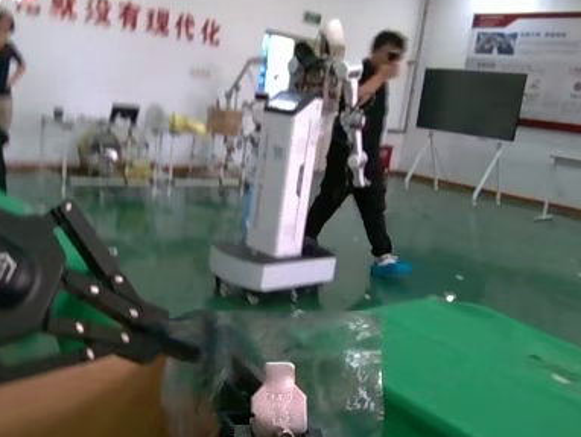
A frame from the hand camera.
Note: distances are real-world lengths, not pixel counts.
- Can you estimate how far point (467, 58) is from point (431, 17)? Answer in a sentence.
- Measured in 3D, the distance from point (431, 17) to point (467, 58) is 2.8 feet.
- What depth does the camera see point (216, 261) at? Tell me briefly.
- From the lens, point (216, 261) is about 11.2 feet away.
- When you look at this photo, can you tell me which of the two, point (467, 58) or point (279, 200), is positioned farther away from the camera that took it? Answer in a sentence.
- Between point (279, 200) and point (467, 58), the one that lies farther from the camera is point (467, 58).
